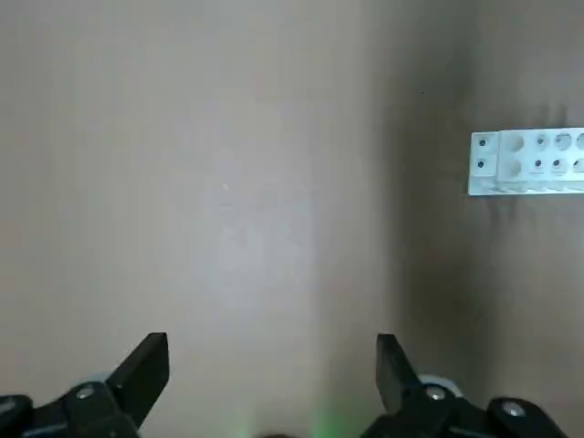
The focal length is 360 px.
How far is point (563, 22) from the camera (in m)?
0.515
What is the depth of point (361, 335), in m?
0.645
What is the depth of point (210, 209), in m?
0.613
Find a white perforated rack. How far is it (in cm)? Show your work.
Position in the image: (526, 161)
Edges: (525, 130), (526, 194)
Apparent size = sqrt((526 - 525)**2 + (194 - 130)**2) = 64 px
Actual size ~ 9.7 cm
Depth = focal length * actual size / apparent size = 360 * 9.7 / 64 = 54.6 cm
